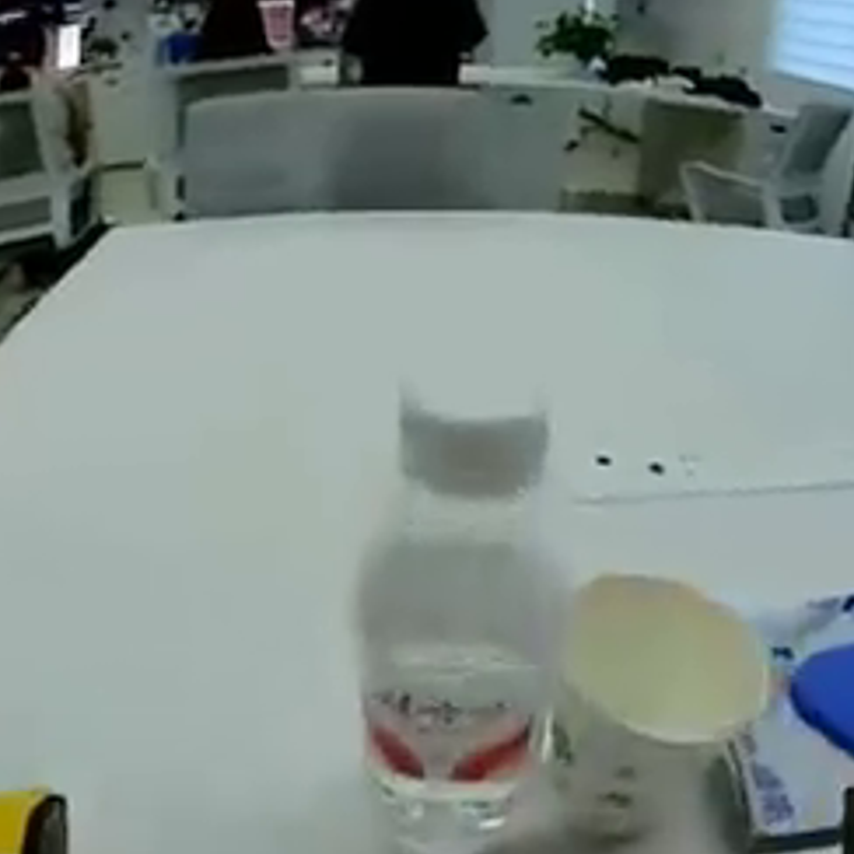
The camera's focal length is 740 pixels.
Operator: Hey, how wide's the white lid seen at 477,439?
(A) 0.030 m
(B) 0.014 m
Robot: A
